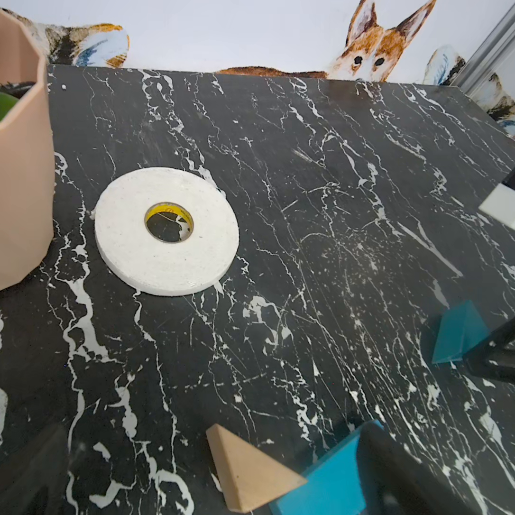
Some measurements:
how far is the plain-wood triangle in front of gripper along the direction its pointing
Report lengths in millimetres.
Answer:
About 42 millimetres.
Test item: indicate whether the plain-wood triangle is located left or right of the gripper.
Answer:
Right.
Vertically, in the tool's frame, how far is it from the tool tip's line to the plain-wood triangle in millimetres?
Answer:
82 millimetres down.
